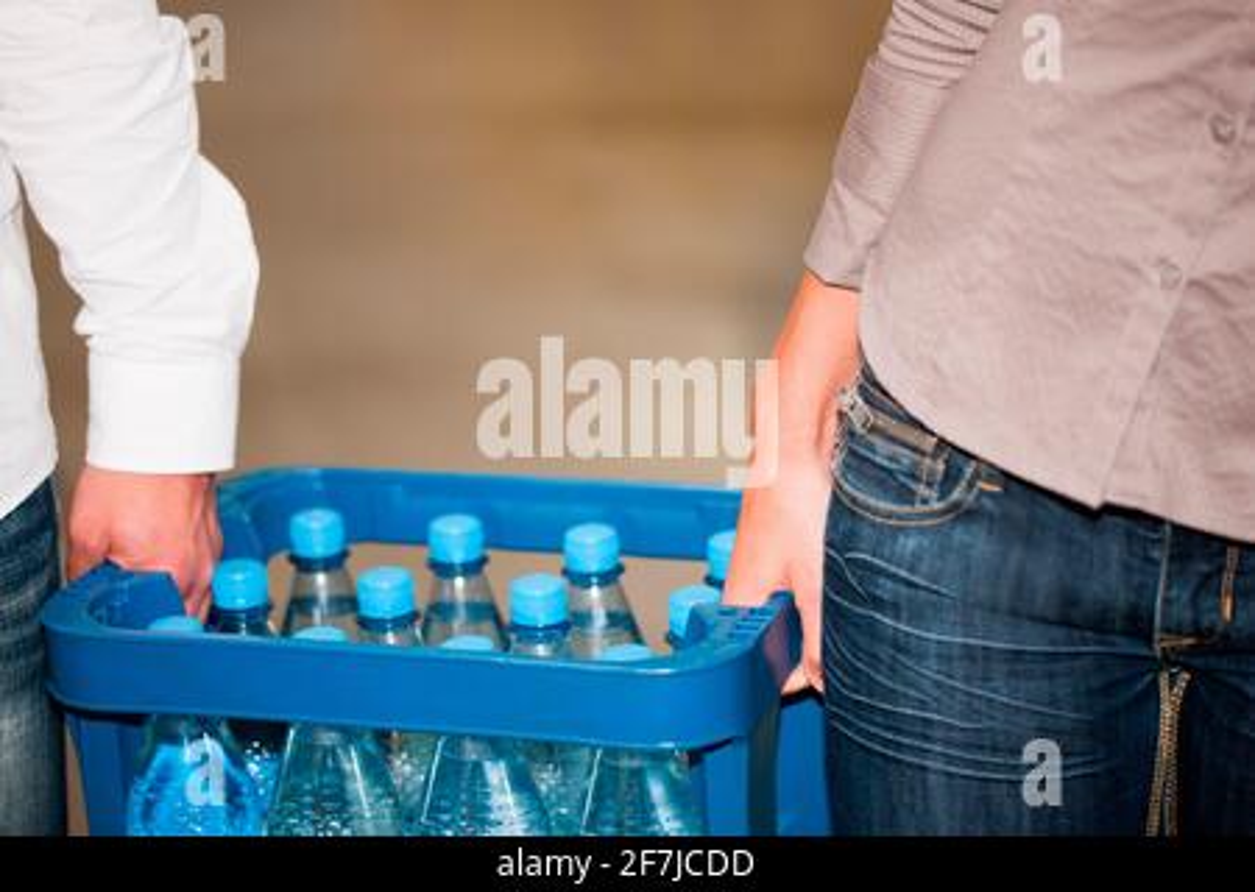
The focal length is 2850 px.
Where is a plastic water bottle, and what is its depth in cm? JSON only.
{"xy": [548, 645], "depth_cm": 156.8}
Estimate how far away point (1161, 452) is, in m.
1.34
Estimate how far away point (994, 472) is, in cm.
136.9
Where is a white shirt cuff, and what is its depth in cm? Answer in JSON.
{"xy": [163, 416], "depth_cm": 153.5}
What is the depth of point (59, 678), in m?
1.49
